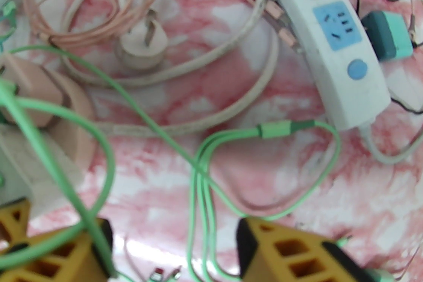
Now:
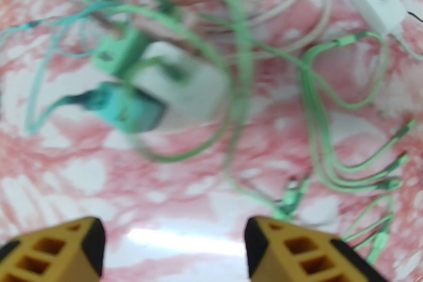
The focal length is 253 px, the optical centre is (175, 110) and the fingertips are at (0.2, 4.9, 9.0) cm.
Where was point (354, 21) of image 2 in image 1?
[303, 98]
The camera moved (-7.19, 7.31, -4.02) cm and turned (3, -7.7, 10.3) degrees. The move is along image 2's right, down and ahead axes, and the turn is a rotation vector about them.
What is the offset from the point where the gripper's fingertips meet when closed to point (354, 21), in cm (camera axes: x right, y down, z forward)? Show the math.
In image 1: (303, 98)
Lens distortion: too large to triangulate
Estimated depth ≈ 19.3 cm
Right of the camera ≈ 18.5 cm
Down from the camera ≈ -9.2 cm
From the fingertips = (right, down, depth) − fingertips = (18.5, -9.2, 19.3) − (0.2, 4.9, 9.0) = (18.3, -14.1, 10.3) cm
Between the fingers? no
